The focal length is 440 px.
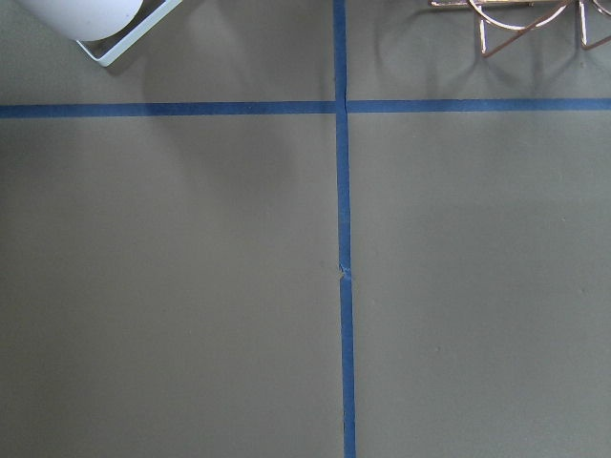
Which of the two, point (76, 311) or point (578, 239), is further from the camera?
point (578, 239)

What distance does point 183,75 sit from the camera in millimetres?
347

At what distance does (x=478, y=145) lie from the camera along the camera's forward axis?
1.210 feet

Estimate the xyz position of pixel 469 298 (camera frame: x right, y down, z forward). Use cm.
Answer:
(13.8, 5.6, 37.6)

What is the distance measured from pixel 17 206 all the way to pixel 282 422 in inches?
10.69

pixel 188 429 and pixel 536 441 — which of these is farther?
pixel 536 441

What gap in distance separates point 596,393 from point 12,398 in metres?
0.49

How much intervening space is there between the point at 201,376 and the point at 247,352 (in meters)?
0.04

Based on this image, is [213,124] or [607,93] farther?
[607,93]

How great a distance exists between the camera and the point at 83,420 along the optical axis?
35.6cm

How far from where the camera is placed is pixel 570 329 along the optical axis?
15.14 inches

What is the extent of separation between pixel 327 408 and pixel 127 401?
163mm

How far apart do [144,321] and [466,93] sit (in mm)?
320

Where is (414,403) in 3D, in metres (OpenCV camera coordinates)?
(0.092, 0.146, 0.377)

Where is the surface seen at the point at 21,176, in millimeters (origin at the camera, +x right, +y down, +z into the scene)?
(-220, -42, 342)

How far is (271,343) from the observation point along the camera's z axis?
36.5cm

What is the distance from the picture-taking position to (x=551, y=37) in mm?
368

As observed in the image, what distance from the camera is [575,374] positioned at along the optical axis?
387 millimetres

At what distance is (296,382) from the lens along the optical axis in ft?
1.21

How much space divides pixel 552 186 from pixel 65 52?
1.335 ft

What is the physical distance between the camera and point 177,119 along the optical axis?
34.9 cm
